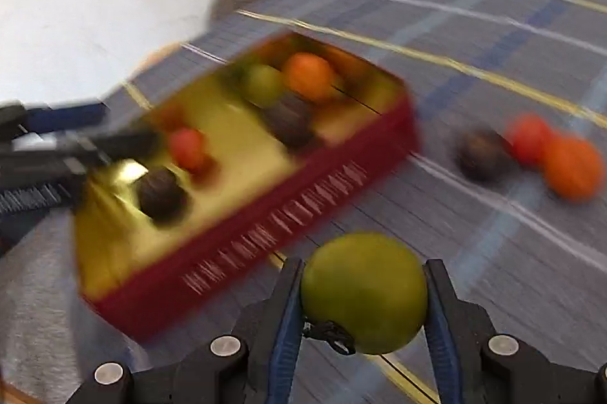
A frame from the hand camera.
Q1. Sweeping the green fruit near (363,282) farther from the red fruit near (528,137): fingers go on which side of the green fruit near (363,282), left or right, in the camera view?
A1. Right.

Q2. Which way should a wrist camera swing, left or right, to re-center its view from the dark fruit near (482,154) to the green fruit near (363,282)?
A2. Left.

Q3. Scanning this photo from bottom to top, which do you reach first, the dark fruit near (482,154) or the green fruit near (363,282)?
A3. The green fruit.

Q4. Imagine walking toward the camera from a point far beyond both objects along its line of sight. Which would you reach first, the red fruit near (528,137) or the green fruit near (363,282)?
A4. The red fruit.

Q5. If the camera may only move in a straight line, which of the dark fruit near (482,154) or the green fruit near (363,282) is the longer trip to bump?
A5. The dark fruit.

